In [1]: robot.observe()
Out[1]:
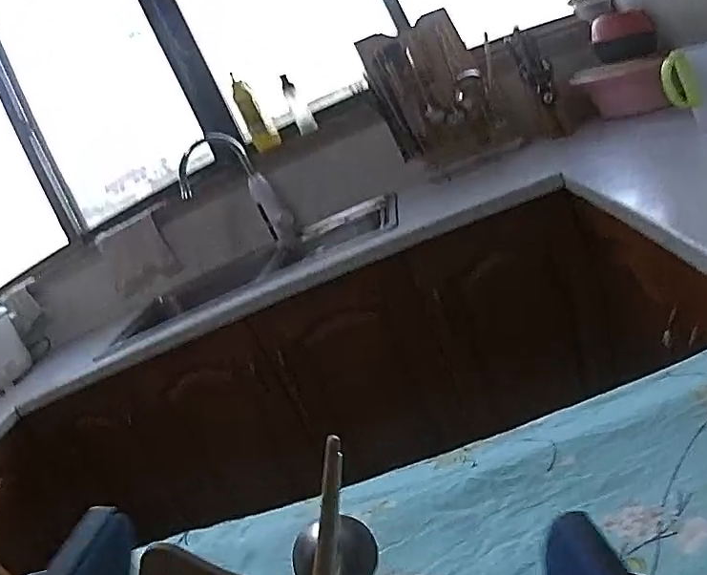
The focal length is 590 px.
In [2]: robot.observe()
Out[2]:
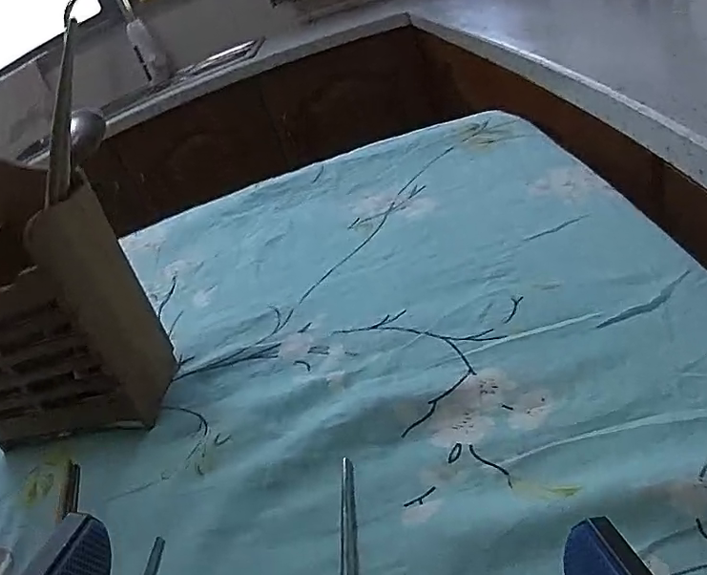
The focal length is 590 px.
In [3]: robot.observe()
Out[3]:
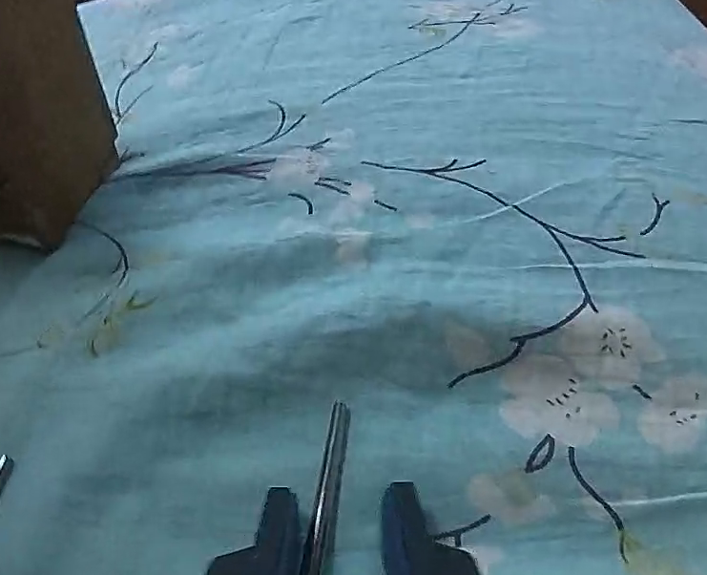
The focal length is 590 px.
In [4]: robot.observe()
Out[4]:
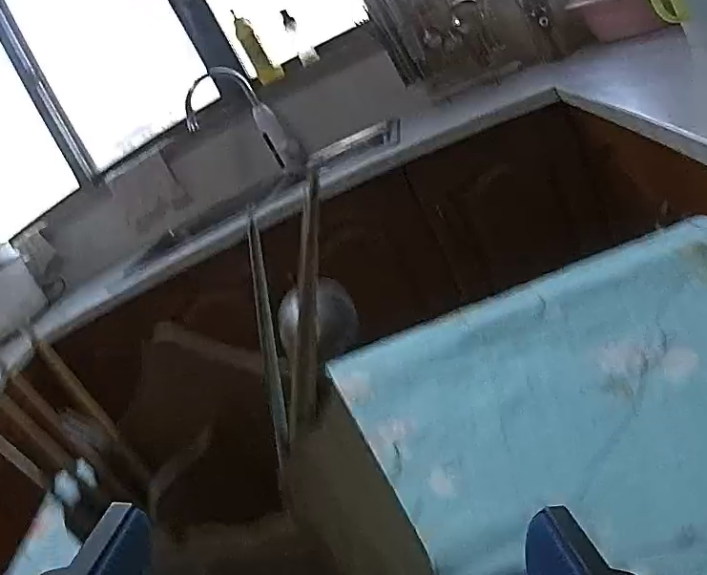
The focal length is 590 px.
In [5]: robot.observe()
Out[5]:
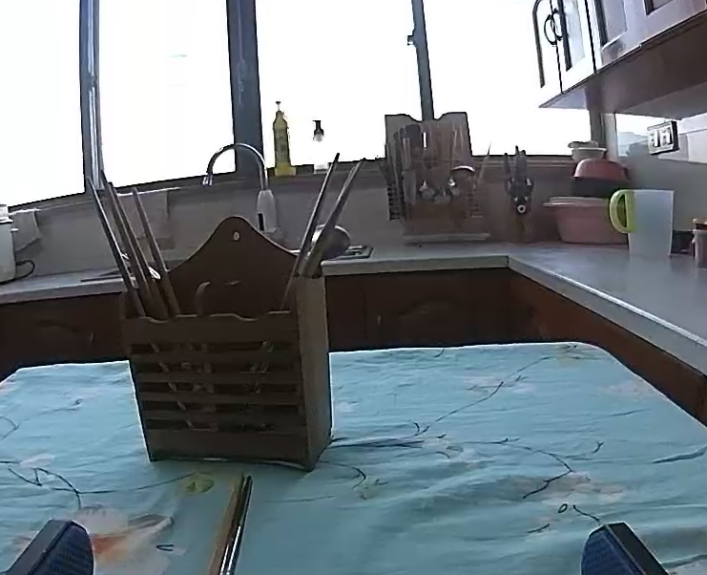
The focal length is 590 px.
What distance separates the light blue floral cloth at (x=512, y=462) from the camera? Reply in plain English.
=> The light blue floral cloth at (x=512, y=462) lies at roughly 39.2 cm from the camera.
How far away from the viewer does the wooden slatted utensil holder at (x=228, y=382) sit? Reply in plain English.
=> The estimated depth of the wooden slatted utensil holder at (x=228, y=382) from the camera is 41.7 cm.
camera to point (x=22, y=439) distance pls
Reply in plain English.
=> From the lens, point (x=22, y=439) is about 48.3 cm away.
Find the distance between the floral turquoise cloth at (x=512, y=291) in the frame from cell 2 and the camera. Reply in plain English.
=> Seen from the camera, the floral turquoise cloth at (x=512, y=291) in the frame from cell 2 lies at a depth of 31.8 cm.
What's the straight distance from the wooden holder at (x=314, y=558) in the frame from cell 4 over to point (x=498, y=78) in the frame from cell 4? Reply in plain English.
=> As the crow flies, the wooden holder at (x=314, y=558) in the frame from cell 4 to point (x=498, y=78) in the frame from cell 4 is 143.0 cm.
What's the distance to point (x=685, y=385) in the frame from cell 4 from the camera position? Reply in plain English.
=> Along the camera's viewing axis, point (x=685, y=385) in the frame from cell 4 is 32.5 cm out.
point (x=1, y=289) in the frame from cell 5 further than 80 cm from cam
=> yes
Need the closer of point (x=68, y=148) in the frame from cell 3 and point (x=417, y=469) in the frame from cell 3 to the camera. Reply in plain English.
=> Of point (x=68, y=148) in the frame from cell 3 and point (x=417, y=469) in the frame from cell 3, the lower depth value goes to point (x=417, y=469) in the frame from cell 3.
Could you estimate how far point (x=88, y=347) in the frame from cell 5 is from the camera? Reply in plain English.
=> Point (x=88, y=347) in the frame from cell 5 has a depth from the camera of 148.5 cm.
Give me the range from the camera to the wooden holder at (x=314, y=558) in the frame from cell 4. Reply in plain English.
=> The wooden holder at (x=314, y=558) in the frame from cell 4 lies at roughly 21.9 cm from the camera.
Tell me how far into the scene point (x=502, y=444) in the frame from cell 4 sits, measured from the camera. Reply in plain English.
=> Point (x=502, y=444) in the frame from cell 4 sits 36.4 cm from the camera.
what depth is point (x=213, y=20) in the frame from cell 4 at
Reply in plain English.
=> Measured from the camera, point (x=213, y=20) in the frame from cell 4 is 175.2 cm away.
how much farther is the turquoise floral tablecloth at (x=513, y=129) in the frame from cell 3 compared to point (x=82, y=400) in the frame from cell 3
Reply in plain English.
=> Subtracting the depth of point (x=82, y=400) in the frame from cell 3 from that of the turquoise floral tablecloth at (x=513, y=129) in the frame from cell 3 gives 6.4 cm.
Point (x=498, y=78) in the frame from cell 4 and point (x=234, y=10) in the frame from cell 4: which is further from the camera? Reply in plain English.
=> Of the two, point (x=498, y=78) in the frame from cell 4 and point (x=234, y=10) in the frame from cell 4, the farther is point (x=234, y=10) in the frame from cell 4.
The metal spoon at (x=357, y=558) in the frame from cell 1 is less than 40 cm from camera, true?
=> yes
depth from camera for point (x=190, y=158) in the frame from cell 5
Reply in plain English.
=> The camera is separated from point (x=190, y=158) in the frame from cell 5 by 215.0 cm.
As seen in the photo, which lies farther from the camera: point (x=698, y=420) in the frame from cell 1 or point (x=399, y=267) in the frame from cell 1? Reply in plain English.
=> When point (x=698, y=420) in the frame from cell 1 and point (x=399, y=267) in the frame from cell 1 are compared by camera distance, the farther is point (x=399, y=267) in the frame from cell 1.
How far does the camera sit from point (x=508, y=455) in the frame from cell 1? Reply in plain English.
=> The scene depth at point (x=508, y=455) in the frame from cell 1 is 46.1 cm.
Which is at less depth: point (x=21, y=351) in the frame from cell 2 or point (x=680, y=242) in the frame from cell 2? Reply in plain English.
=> Between point (x=21, y=351) in the frame from cell 2 and point (x=680, y=242) in the frame from cell 2, the one closer to the camera is point (x=21, y=351) in the frame from cell 2.
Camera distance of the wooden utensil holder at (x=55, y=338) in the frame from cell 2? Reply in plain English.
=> Looking through the camera, the wooden utensil holder at (x=55, y=338) in the frame from cell 2 is about 29.2 cm away.
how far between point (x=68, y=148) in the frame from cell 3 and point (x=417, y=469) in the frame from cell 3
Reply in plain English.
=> Measured point to point, point (x=68, y=148) in the frame from cell 3 and point (x=417, y=469) in the frame from cell 3 are 17.4 cm apart.
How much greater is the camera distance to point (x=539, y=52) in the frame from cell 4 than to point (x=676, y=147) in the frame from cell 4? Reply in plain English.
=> Behind point (x=676, y=147) in the frame from cell 4, at a greater camera distance, sits point (x=539, y=52) in the frame from cell 4, by 79.7 cm.
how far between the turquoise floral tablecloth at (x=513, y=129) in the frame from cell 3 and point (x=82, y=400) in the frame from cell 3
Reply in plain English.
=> The straight-line distance between the turquoise floral tablecloth at (x=513, y=129) in the frame from cell 3 and point (x=82, y=400) in the frame from cell 3 is 17.7 cm.
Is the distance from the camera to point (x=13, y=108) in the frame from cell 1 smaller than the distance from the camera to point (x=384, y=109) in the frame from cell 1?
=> no
